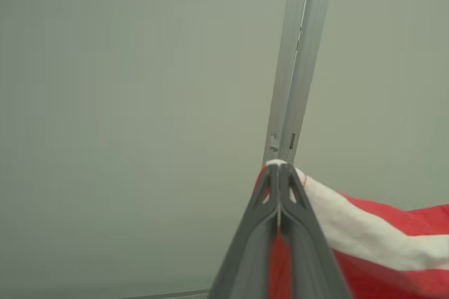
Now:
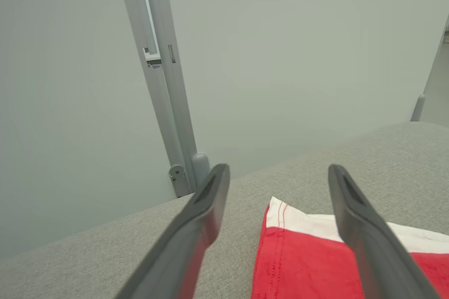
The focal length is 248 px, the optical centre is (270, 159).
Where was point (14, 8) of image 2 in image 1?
[185, 85]
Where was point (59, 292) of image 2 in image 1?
out of view
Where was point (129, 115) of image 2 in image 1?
[236, 187]
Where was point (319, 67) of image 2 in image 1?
[421, 176]
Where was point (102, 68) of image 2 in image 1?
[232, 145]
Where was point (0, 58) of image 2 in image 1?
[157, 121]
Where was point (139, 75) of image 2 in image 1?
[258, 155]
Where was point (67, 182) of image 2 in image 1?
[162, 231]
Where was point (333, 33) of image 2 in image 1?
[445, 147]
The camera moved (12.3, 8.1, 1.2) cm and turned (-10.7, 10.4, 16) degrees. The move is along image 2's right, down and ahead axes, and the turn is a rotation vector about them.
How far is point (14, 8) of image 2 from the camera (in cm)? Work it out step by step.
Same point in image 1: (185, 85)
Lens distortion: too large to triangulate
Estimated depth ≈ 33.5 cm
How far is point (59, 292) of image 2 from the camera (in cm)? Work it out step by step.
Same point in image 1: out of view, so can't triangulate
Estimated depth ≈ 20.7 cm
